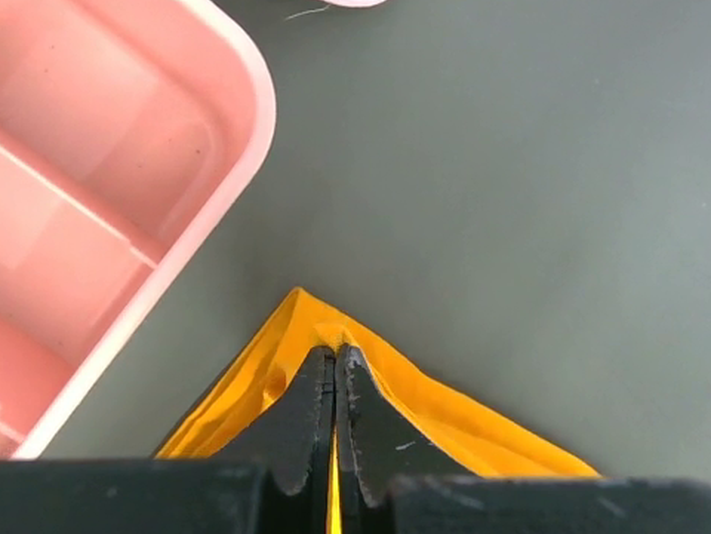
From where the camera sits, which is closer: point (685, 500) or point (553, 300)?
point (685, 500)

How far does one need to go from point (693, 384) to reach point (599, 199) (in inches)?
4.31

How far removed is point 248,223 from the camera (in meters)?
0.239

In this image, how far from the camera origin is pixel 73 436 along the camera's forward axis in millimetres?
227

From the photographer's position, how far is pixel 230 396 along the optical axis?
237 mm

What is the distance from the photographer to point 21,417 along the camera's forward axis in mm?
158

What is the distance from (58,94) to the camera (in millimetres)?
217

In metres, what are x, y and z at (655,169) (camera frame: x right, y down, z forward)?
(0.143, -0.046, 0.282)

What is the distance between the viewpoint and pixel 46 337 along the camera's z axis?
22.0 centimetres

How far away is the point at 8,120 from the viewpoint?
213 millimetres

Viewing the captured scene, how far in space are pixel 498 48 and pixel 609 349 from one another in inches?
5.92

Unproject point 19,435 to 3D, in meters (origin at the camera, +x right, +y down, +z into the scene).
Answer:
(-0.091, 0.046, 0.151)

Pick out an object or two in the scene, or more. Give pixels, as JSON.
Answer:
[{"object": "pink tray", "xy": [28, 153]}]

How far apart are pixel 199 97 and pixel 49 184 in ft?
0.239

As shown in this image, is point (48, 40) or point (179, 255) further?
point (48, 40)

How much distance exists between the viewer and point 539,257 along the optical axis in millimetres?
271

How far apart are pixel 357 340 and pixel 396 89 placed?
10.8cm

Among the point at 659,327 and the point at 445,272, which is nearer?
the point at 445,272
